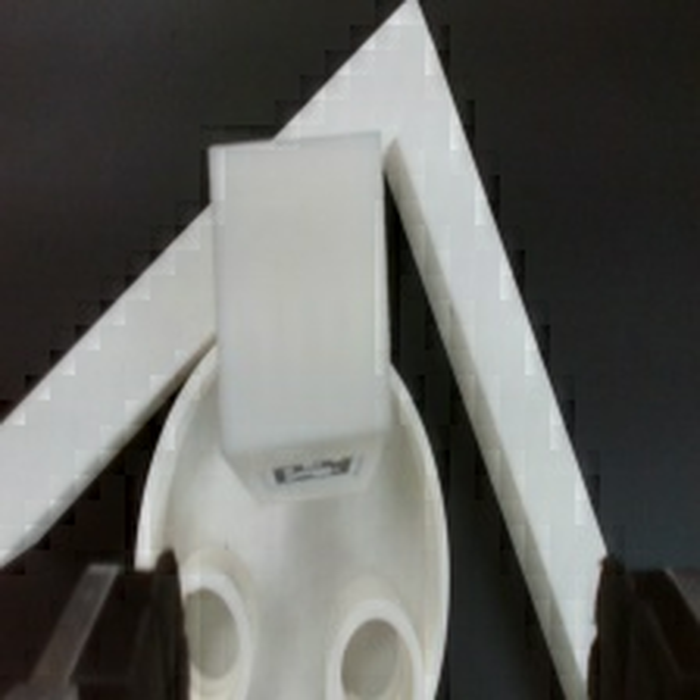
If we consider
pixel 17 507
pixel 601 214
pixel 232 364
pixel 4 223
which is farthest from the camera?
pixel 601 214

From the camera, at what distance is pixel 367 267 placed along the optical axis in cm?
10.1

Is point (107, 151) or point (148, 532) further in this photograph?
point (107, 151)

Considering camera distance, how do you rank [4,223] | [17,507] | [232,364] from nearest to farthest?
[232,364], [17,507], [4,223]

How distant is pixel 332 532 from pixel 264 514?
26mm

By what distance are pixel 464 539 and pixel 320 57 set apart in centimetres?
12.1

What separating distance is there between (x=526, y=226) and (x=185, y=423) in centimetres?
13.6

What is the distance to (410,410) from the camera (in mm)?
163

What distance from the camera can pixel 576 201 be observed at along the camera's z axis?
201 mm

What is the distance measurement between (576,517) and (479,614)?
47mm

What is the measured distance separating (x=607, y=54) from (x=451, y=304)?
0.320 ft

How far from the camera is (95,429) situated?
15.5cm

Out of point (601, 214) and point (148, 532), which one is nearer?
point (148, 532)

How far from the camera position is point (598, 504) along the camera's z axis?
0.201 metres

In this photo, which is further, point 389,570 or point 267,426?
point 389,570

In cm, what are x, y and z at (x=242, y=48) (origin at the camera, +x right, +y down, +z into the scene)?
(-4.3, -6.4, 18.9)

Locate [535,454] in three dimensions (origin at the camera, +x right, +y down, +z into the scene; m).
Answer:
(0.061, 0.021, 0.168)

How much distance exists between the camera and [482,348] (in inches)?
6.56

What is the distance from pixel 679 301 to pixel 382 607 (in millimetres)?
144

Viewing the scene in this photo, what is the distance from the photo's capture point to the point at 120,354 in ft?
0.512

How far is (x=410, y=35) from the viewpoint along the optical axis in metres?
0.165

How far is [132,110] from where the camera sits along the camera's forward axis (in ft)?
0.609

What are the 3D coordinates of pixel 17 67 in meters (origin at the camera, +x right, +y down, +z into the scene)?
(-0.125, -0.058, 0.182)
